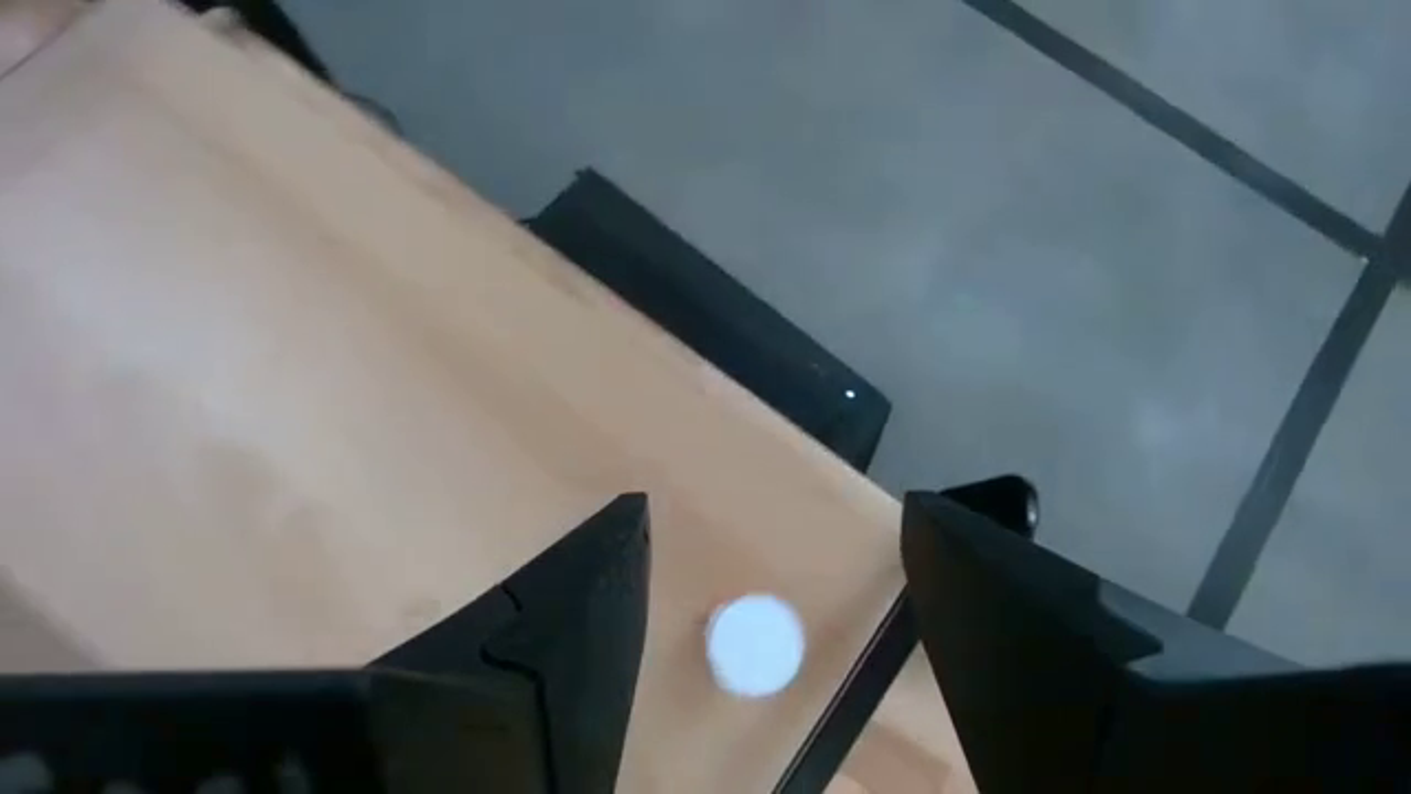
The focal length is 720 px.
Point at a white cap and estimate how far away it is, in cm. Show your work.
Pixel: (757, 627)
Edge pixels: (755, 594), (755, 695)
Span in the image = 695 − 594 = 101 px
True span ≈ 2.7 cm
Depth = focal length × true span ÷ span in the image = 720 × 2.7 ÷ 101 = 19.2 cm
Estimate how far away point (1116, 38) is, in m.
1.560
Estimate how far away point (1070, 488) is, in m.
1.270
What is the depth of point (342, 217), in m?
0.278
